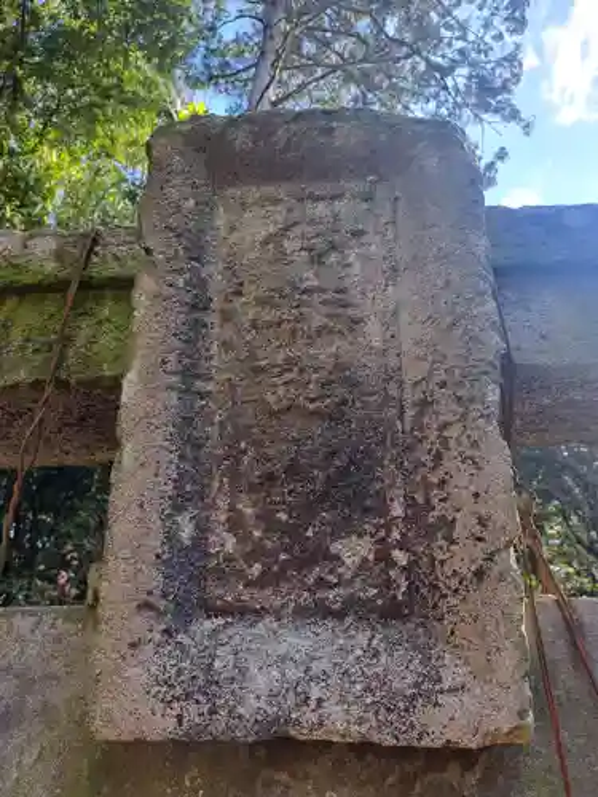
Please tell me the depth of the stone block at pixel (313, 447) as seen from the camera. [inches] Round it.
Its depth is about 54 in.
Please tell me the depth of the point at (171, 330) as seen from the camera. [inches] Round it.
Its depth is about 55 in.
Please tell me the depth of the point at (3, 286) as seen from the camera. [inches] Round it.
Its depth is about 62 in.
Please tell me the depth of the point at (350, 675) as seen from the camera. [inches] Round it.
Its depth is about 49 in.
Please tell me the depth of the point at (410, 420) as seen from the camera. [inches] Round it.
Its depth is about 54 in.
